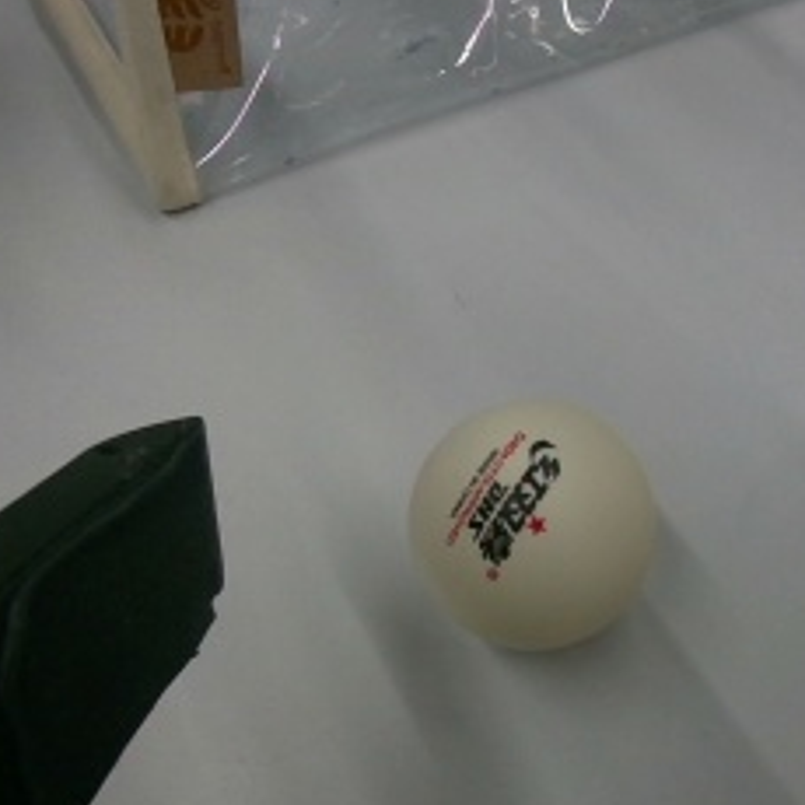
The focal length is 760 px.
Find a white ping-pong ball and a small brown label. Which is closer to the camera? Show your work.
White ping-pong ball: pixel (533, 505), depth: about 10.4 cm
Small brown label: pixel (194, 57), depth: about 18.1 cm
Comparison: 10.4 < 18.1
Closer: white ping-pong ball
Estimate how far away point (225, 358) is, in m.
0.167
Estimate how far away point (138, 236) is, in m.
0.187
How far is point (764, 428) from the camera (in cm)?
16.0
